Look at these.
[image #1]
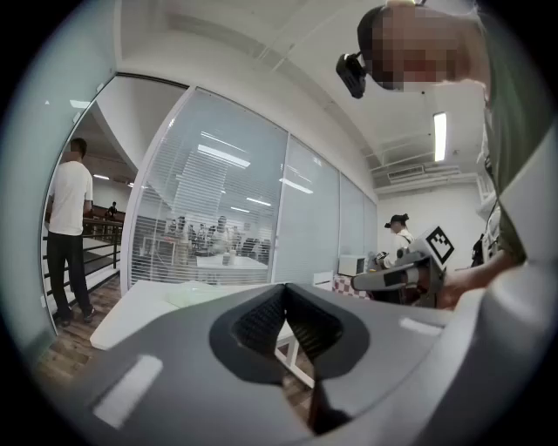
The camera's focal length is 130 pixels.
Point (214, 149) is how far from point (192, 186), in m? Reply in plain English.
~0.34 m
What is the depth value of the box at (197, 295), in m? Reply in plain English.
It's 0.53 m away.
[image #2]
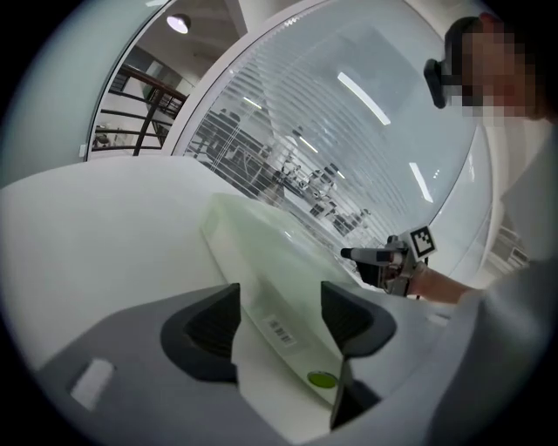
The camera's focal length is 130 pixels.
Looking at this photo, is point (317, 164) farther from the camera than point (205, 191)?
Yes
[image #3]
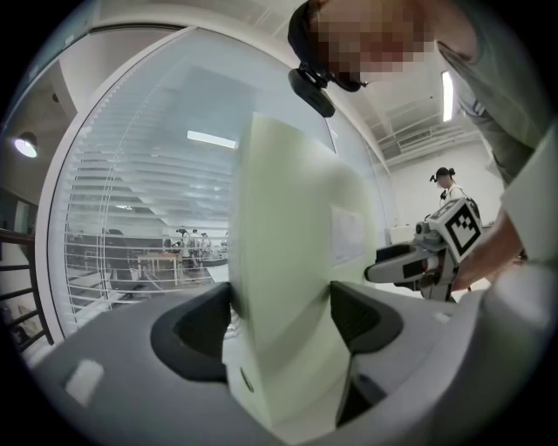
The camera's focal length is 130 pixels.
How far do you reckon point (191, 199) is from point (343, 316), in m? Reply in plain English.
I'd say 0.34 m.
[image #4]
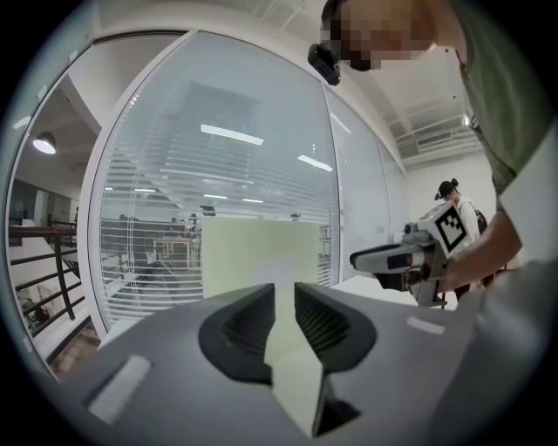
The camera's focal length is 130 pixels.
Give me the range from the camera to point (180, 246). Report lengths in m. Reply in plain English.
Around 0.34 m.
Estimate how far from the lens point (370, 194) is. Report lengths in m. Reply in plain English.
It's about 0.97 m away.
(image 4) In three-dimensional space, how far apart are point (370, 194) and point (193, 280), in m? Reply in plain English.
Looks like 1.27 m.
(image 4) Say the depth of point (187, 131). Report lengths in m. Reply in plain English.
The depth is 0.34 m.
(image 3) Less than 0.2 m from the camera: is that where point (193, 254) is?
No
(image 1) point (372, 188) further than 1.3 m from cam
Yes
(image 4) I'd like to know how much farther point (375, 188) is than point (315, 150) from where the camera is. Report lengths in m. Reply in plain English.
0.40 m behind.
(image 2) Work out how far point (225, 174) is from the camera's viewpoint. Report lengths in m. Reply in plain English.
About 0.40 m.
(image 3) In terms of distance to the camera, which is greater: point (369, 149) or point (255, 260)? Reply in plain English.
Point (369, 149) is farther.
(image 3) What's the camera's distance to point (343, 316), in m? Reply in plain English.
About 0.07 m.
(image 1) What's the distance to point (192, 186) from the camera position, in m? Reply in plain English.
0.78 m, roughly.
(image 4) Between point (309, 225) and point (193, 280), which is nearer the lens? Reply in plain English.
Point (309, 225) is nearer the lens.
